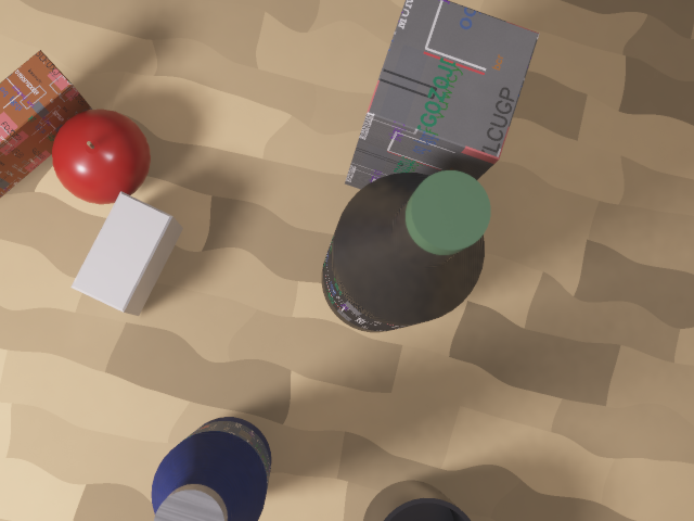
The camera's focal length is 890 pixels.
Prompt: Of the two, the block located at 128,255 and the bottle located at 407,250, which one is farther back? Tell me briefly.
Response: The block is farther.

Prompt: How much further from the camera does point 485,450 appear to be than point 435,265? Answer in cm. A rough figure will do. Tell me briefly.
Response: 24 centimeters farther.

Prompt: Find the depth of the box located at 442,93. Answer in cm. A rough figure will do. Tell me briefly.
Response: 45 centimeters or so.

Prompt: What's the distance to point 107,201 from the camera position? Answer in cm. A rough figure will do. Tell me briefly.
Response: The camera is 59 centimeters from point 107,201.

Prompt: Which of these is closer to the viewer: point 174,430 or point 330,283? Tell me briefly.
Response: That's point 330,283.

